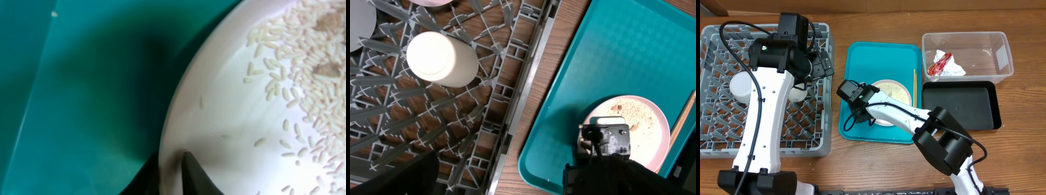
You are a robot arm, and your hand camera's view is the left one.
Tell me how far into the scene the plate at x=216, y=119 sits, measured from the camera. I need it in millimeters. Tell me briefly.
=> The depth of the plate at x=216, y=119 is 90 mm.
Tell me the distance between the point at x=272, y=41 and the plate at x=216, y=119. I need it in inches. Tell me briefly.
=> Between the point at x=272, y=41 and the plate at x=216, y=119, the distance is 1.8 in.
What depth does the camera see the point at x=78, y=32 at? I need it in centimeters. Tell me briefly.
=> The depth of the point at x=78, y=32 is 8.5 cm.
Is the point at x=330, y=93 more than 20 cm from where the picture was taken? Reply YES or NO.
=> NO
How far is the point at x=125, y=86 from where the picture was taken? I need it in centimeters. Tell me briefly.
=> From where the picture was taken, the point at x=125, y=86 is about 9.1 cm away.
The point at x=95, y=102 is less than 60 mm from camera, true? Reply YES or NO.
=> NO
